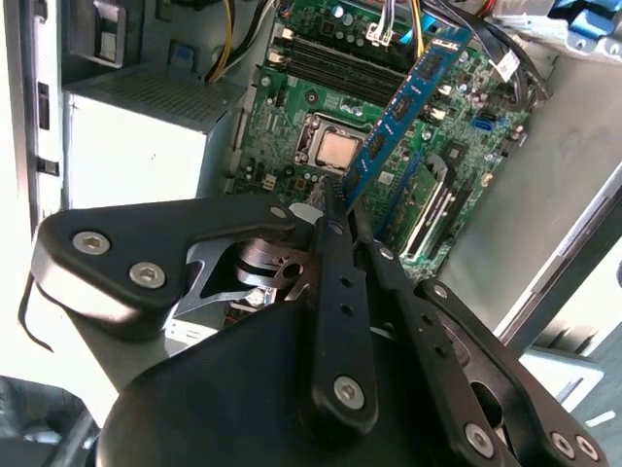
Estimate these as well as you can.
Q: Tell me how far into the scene the spot at pixel 39,260 sits, measured from the camera.
A. 0.59 m
B. 0.29 m
C. 0.15 m
D. 0.07 m
A: D
Q: Compute the depth of the spot at pixel 466,242 in camera coordinates.
A. 0.40 m
B. 0.24 m
C. 0.14 m
D. 0.68 m
A: A
Q: Between the spot at pixel 368,293 and the spot at pixel 138,299, what's closest to the camera?
A. the spot at pixel 368,293
B. the spot at pixel 138,299
A: B
